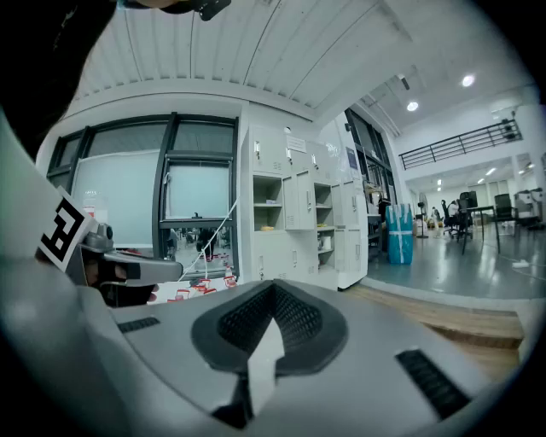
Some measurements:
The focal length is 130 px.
camera to point 201,145 longer than camera to point 284,167? yes
Tell me which of the lockers located at 299,223 and point 209,195 sits nearer to the lens. Reply in plain English. For the lockers located at 299,223 versus point 209,195, closer to the camera is the lockers located at 299,223.
Depth-wise, which is further back, point 220,265 or point 338,183? Reply in plain English. Depth comparison of point 220,265 and point 338,183: the farther is point 220,265.
How much extra depth does point 351,187 have over point 177,271? Reply in plain English. In this image, point 351,187 is behind point 177,271 by roughly 88.5 cm.
